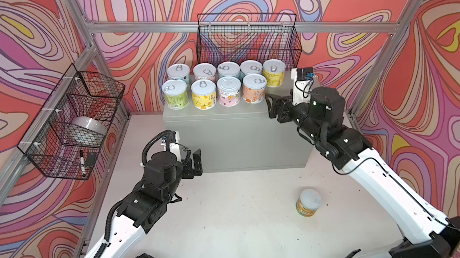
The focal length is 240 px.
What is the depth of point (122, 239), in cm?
46.4
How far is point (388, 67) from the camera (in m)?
1.021
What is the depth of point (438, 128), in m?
0.769
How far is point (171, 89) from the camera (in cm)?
72.6
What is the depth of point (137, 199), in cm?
52.1
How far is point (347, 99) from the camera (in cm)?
124.0
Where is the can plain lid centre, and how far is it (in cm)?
(229, 86), 73.7 cm
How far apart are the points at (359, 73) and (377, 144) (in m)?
0.340
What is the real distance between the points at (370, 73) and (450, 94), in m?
0.405
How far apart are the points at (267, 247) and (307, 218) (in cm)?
19.2
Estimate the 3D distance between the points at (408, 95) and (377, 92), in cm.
21.0
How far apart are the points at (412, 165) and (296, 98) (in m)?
0.599
